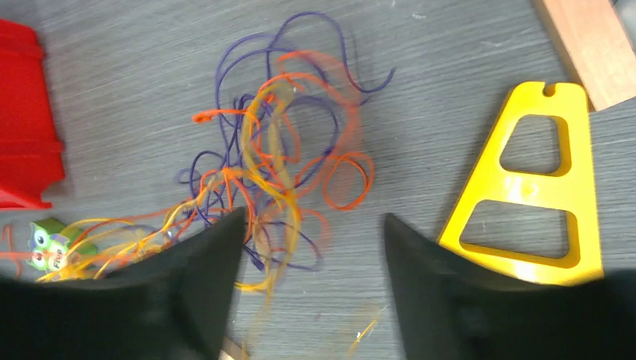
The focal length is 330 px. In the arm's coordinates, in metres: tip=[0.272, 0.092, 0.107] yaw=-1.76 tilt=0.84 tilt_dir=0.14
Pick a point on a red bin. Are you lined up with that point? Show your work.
Red bin: pixel (31, 169)
Where the gripper would land if it went straight down: (358, 193)
Error right in the picture ≈ -0.292 m
Error up in the picture ≈ 0.010 m
Picture right, in the arm's axes = (cos(yaw), sin(yaw)) = (cos(-1.76), sin(-1.76)) = (-0.188, -0.982)
Picture up, in the arm's axes = (-sin(yaw), cos(yaw)) = (0.982, -0.188)
Move = error right · picture right + error up · picture up = -0.292 · (-0.188, -0.982) + 0.010 · (0.982, -0.188) = (0.065, 0.285) m
New position = tip + move = (0.272, 0.092) + (0.065, 0.285) = (0.337, 0.377) m
Distance to move = √(0.065² + 0.285²) = 0.292 m
Lined up (within 0.02 m)? 0.292 ≥ 0.02, so no
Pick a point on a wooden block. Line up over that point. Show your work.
Wooden block: pixel (583, 25)
Where the gripper would land if it went straight down: (358, 193)
Error right in the picture ≈ 0.124 m
Error up in the picture ≈ 0.098 m
Picture right, in the arm's axes = (cos(yaw), sin(yaw)) = (cos(-1.76), sin(-1.76)) = (-0.188, -0.982)
Picture up, in the arm's axes = (-sin(yaw), cos(yaw)) = (0.982, -0.188)
Move = error right · picture right + error up · picture up = 0.124 · (-0.188, -0.982) + 0.098 · (0.982, -0.188) = (0.073, -0.140) m
New position = tip + move = (0.272, 0.092) + (0.073, -0.140) = (0.345, -0.048) m
Distance to move = √(0.073² + (-0.140)²) = 0.158 m
Lined up already (within 0.02 m)? 0.158 ≥ 0.02, so no
